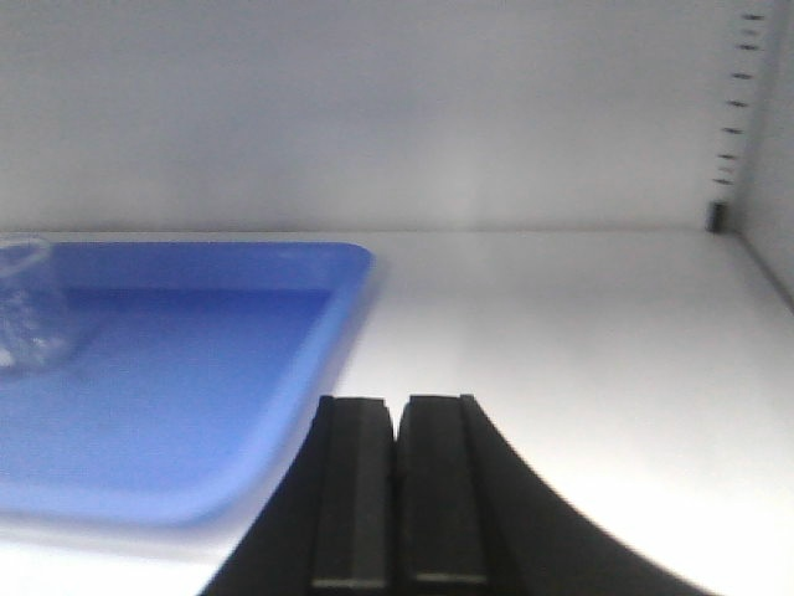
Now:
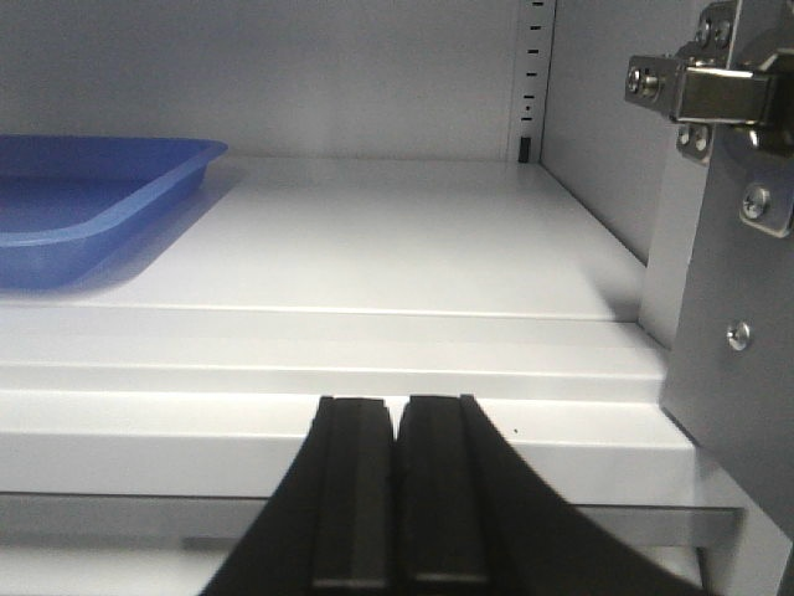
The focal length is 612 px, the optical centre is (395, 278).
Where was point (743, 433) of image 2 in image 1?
out of view
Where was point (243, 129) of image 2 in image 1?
[388, 198]
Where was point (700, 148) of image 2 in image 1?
out of view
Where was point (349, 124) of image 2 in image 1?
[503, 189]
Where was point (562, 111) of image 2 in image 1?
[780, 187]
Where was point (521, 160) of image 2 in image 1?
[713, 229]
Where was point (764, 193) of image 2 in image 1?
out of view
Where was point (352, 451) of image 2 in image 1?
on the gripper
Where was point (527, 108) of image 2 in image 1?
[725, 165]
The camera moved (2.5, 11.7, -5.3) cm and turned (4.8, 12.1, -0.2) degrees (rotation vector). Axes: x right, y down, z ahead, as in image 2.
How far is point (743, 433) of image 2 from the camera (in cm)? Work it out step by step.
In image 1: out of view, so can't triangulate
Depth by eye: about 17.5 cm
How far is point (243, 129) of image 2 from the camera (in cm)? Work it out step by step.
In image 1: (388, 198)
Lens distortion: small
Without the rotation = (388, 198) rotated by (-4.8, -12.1, 0.2) degrees = (257, 248)
Disparity in y = 248 - 129 = 119 px
Pixels from centre = 248 - 278 = -30 px
Depth = (focal length * move down - pixels from centre * move ahead) / disparity = (612 * 11.7 - (-30) * (-5.3)) / 119 = (7160.4 - 159) / 119 = 7001.4 / 119 = 58.8 cm
